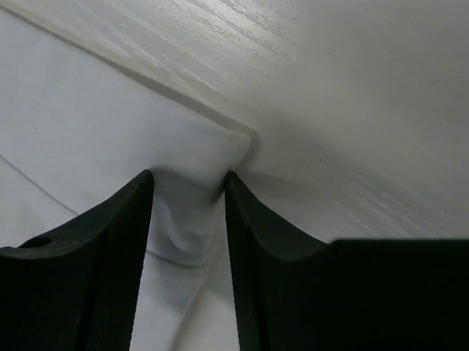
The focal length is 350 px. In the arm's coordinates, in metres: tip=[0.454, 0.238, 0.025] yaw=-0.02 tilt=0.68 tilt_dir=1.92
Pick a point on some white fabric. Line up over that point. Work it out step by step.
White fabric: pixel (27, 130)
Where the gripper would land: (189, 176)
Error right in the image ≈ -0.084 m
Error up in the image ≈ 0.014 m
Image right, in the arm's axes = (cos(yaw), sin(yaw)) = (cos(-0.02), sin(-0.02)) = (1.000, -0.020)
Image up, in the arm's axes = (-sin(yaw), cos(yaw)) = (0.020, 1.000)
Move = error right × image right + error up × image up = -0.084 × (1.000, -0.020) + 0.014 × (0.020, 1.000) = (-0.084, 0.016) m
New position = tip + move = (0.454, 0.238) + (-0.084, 0.016) = (0.370, 0.254) m
Length of the move = √((-0.084)² + 0.016²) = 0.086 m
Lined up before moving (within 0.02 m)? 0.086 ≥ 0.02, so no
